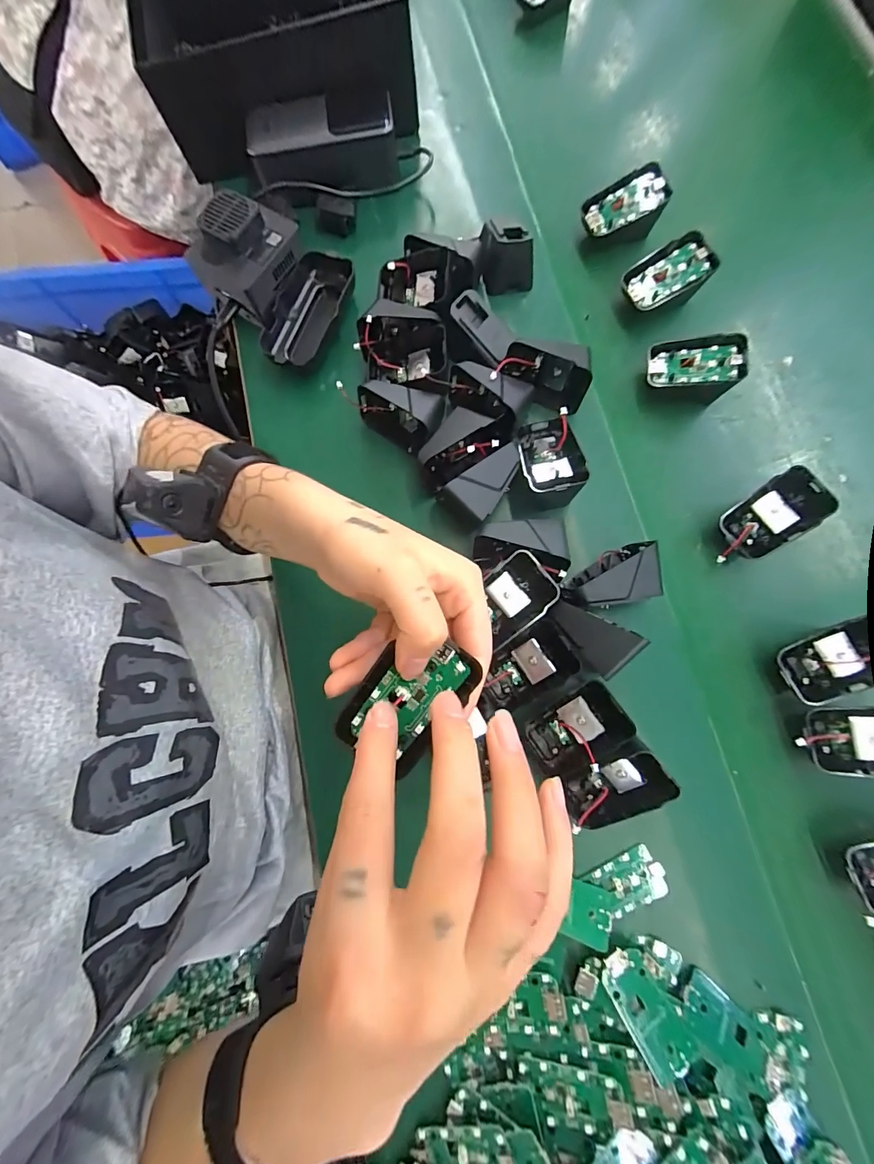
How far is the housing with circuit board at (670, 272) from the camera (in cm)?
35.6
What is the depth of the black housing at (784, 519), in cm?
31.6
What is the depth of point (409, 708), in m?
0.189
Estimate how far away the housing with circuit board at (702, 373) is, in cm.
34.3
